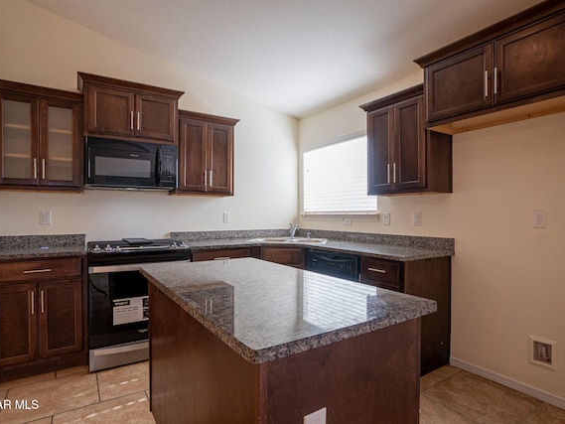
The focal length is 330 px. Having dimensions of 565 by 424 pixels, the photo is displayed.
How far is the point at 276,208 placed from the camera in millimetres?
4384

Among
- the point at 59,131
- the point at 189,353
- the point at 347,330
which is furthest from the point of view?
the point at 59,131

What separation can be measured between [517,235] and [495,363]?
99 cm

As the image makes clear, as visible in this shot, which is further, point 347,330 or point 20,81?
point 20,81

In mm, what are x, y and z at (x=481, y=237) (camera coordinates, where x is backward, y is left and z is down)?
(-2523, -1552, 202)

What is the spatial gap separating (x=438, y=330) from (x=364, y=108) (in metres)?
2.06

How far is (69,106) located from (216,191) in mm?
1506

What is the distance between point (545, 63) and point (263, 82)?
103 inches

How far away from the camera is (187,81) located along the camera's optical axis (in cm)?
373

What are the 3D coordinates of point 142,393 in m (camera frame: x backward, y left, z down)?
(-2.32, 0.99, 1.29)

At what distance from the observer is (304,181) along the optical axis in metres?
4.47

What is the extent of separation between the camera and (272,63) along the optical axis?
3.23 m

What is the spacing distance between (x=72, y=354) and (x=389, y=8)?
356 centimetres

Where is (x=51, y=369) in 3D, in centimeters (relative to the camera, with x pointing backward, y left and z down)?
(-262, 184, 126)

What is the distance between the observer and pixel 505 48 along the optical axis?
6.43ft

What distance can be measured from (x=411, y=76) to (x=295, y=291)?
2636 mm

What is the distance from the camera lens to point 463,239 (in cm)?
265

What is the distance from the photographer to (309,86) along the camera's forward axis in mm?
3598

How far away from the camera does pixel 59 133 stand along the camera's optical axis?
9.39 ft

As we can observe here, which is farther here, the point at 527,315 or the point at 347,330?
the point at 527,315

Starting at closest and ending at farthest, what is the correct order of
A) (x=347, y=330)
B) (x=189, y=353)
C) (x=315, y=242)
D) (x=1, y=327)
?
1. (x=347, y=330)
2. (x=189, y=353)
3. (x=1, y=327)
4. (x=315, y=242)

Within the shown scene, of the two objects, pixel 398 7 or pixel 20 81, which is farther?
pixel 20 81

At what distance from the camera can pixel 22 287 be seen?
2.48m
